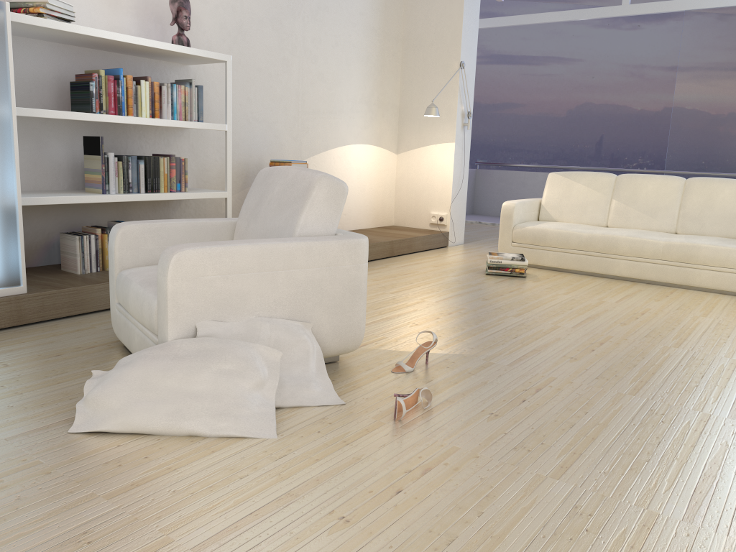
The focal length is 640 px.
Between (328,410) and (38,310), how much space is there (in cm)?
184

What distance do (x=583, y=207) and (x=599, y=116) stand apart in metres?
8.06

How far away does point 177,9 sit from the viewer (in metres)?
4.21

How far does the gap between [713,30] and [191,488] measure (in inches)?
312

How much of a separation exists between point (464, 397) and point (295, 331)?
716 millimetres

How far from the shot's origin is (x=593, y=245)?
5309mm

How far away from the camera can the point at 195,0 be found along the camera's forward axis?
4.62 meters

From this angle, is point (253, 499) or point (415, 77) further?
point (415, 77)

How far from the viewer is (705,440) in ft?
7.26

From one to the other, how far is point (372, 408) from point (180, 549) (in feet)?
3.28

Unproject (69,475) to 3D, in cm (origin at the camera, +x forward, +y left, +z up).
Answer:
(180, 84, -56)

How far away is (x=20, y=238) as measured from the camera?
3180mm

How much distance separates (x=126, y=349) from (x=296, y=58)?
3.46 meters

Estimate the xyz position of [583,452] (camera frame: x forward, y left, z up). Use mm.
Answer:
(2081, -705, -576)

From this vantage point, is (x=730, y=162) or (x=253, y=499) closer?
(x=253, y=499)

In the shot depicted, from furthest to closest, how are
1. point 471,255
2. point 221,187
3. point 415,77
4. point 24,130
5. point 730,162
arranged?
point 730,162
point 415,77
point 471,255
point 221,187
point 24,130

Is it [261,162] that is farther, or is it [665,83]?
[665,83]

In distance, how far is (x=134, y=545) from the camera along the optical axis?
1501 mm

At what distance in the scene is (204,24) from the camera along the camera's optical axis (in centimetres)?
471

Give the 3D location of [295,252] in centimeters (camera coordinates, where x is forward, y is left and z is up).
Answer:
(253, 29, 9)

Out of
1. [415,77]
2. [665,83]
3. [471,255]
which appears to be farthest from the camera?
[665,83]

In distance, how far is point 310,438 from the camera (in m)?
2.10

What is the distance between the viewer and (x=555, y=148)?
13.1 metres
